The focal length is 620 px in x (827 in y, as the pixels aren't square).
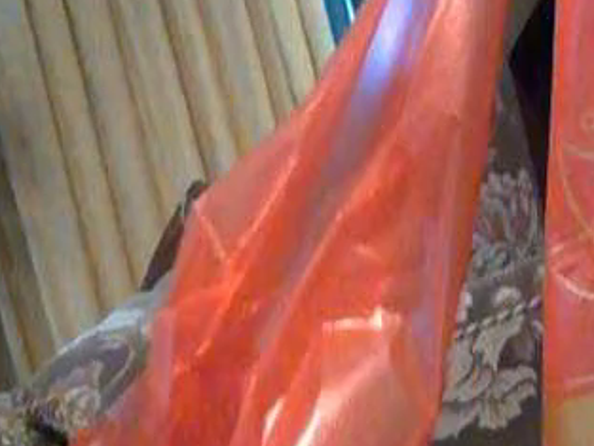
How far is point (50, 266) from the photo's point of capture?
2684mm

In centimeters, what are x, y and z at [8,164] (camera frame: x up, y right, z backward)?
(16.9, -117.0, -268.2)

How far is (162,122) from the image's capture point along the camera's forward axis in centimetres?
258.8

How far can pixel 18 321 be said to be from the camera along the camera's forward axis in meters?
2.706

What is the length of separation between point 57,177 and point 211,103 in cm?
68.4

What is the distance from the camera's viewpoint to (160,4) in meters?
2.576

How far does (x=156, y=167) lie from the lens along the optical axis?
8.540 ft

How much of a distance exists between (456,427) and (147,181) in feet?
6.479

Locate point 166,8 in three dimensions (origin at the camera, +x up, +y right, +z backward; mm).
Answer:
(621, -504, -2573)

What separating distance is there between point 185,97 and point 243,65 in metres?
0.257

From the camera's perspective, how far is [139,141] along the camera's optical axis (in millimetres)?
2606

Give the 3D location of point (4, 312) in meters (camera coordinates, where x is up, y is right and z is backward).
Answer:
(-0.291, -1.222, -2.706)

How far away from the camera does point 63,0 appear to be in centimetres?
264.0

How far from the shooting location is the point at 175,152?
2.585 metres

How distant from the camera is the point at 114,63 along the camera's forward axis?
2611 mm
